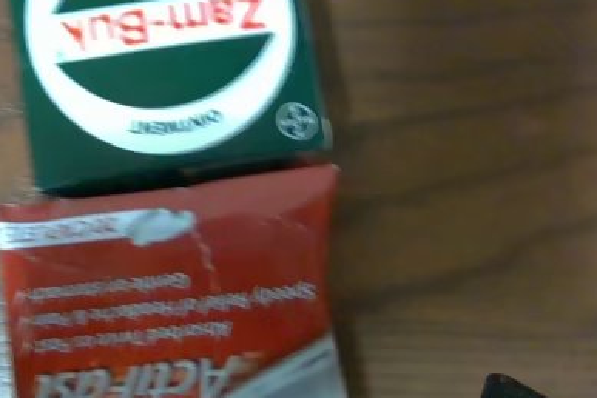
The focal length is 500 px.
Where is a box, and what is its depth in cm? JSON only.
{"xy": [168, 84], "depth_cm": 10.6}
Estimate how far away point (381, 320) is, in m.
0.133
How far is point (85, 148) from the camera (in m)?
0.105
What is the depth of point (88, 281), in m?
0.100
